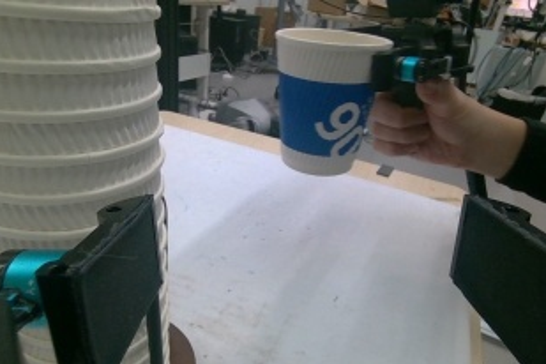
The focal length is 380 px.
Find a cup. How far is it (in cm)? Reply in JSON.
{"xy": [322, 55], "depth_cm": 23.6}
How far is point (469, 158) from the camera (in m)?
0.356
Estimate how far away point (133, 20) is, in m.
0.123
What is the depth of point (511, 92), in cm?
234.8
